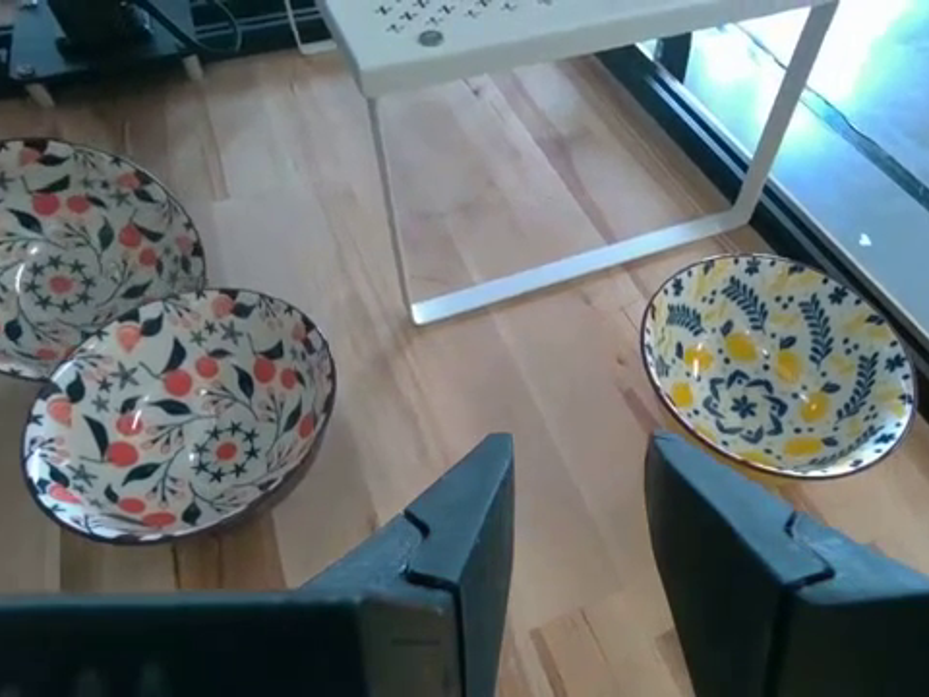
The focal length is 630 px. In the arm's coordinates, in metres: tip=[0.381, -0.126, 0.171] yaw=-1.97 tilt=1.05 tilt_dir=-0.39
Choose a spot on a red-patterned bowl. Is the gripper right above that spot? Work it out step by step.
Red-patterned bowl: pixel (180, 413)
Where the gripper would land: (557, 683)
Offset right in the image ≈ -0.174 m
Offset up in the image ≈ 0.107 m
Image right, in the arm's axes = (cos(yaw), sin(yaw)) = (cos(-1.97), sin(-1.97)) = (-0.389, -0.921)
Image up, in the arm's axes = (-sin(yaw), cos(yaw)) = (0.921, -0.389)
Move = offset right × image right + offset up × image up = -0.174 × (-0.389, -0.921) + 0.107 × (0.921, -0.389) = (0.166, 0.119) m
Goal = tip + move = (0.381, -0.126) + (0.166, 0.119) = (0.547, -0.007) m
Length of the move = √(0.166² + 0.119²) = 0.204 m
Lined up (within 0.02 m)? 0.204 ≥ 0.02, so no
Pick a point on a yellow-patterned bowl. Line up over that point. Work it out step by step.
Yellow-patterned bowl: pixel (779, 368)
Where the gripper would land: (557, 683)
Offset right in the image ≈ 0.117 m
Offset up in the image ≈ 0.143 m
Image right, in the arm's axes = (cos(yaw), sin(yaw)) = (cos(-1.97), sin(-1.97)) = (-0.389, -0.921)
Image up, in the arm's axes = (-sin(yaw), cos(yaw)) = (0.921, -0.389)
Move = offset right × image right + offset up × image up = 0.117 × (-0.389, -0.921) + 0.143 × (0.921, -0.389) = (0.086, -0.163) m
Goal = tip + move = (0.381, -0.126) + (0.086, -0.163) = (0.467, -0.289) m
Length of the move = √(0.086² + (-0.163)²) = 0.184 m
Lined up before moving (within 0.02 m)? 0.184 ≥ 0.02, so no
